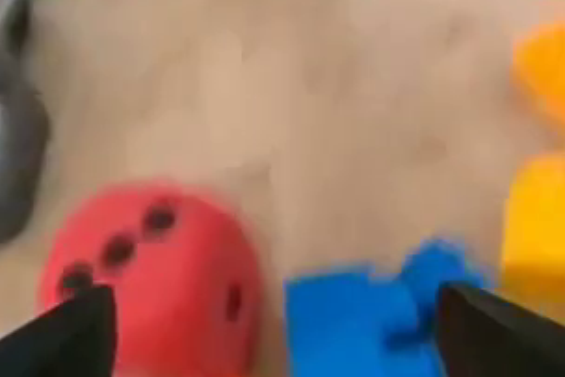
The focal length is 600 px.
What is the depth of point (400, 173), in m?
0.328
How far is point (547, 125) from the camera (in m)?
0.315
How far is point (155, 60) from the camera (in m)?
0.456
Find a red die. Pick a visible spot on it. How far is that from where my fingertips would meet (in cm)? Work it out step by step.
Where the fingertips would meet: at (272, 303), depth ≈ 11.0 cm
Red die: at (151, 240), depth ≈ 25.6 cm
Ahead = object depth - fingertip depth = 25.6 - 11.0 = 14.6 cm
Right of the fingertips ≈ -3.8 cm
Down from the fingertips ≈ -0.1 cm
Distance = √(ahead² + right² + down²) = √(14.6² + (-3.8)² + (-0.1)²) = 15.1 cm
